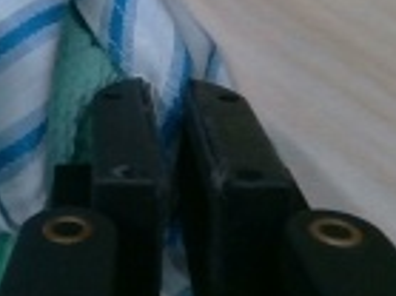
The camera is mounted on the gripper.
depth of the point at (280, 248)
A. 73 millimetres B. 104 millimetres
A.
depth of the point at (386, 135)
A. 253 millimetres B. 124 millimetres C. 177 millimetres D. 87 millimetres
B.
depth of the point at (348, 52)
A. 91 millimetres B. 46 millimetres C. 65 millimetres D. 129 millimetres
D.
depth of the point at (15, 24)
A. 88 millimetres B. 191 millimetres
A.
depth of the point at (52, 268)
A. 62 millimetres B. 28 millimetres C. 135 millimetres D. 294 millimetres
A.
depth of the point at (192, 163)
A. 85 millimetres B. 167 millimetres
A.
